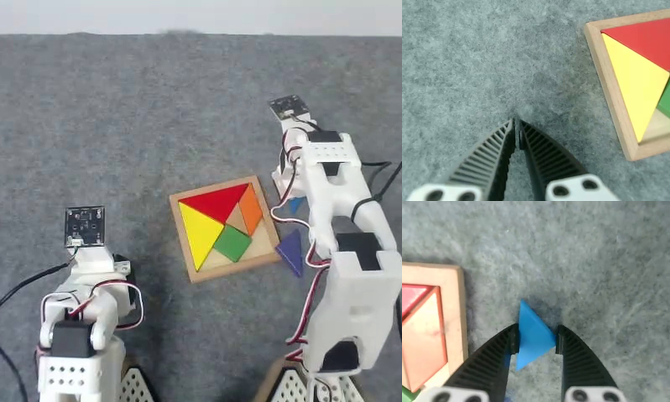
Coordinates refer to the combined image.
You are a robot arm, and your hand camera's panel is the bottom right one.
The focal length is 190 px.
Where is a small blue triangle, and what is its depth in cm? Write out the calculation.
Pixel: (534, 335)
Opposite edges: (518, 335), (554, 336)
Apparent size = √((554 − 518)² + (336 − 335)²) = 36 px
Actual size ≈ 2.2 cm
Distance from the camera = focal length × actual size / apparent size = 190 × 2.2 / 36 = 11.6 cm
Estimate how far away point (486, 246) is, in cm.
10.4
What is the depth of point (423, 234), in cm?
10.2
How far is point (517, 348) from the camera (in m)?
0.113
